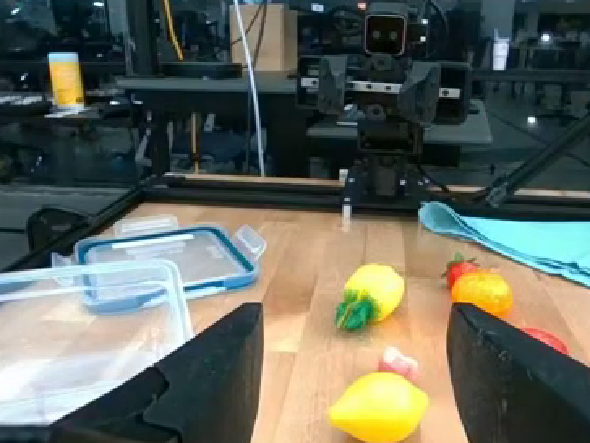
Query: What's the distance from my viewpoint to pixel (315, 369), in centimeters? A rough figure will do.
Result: From where the picture was taken, pixel (315, 369) is about 40 cm away.
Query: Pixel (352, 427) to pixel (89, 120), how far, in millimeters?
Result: Straight-line distance, pixel (352, 427) to pixel (89, 120): 1956 mm.
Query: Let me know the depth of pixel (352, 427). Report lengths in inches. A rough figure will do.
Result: Relative to the camera, pixel (352, 427) sits at a depth of 12 in.
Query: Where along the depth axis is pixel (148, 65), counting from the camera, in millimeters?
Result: From the viewpoint of this photo, pixel (148, 65) is 1192 mm away.
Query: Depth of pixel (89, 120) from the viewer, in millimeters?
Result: Pixel (89, 120) sits 2020 mm from the camera.
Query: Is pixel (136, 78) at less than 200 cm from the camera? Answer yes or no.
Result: yes
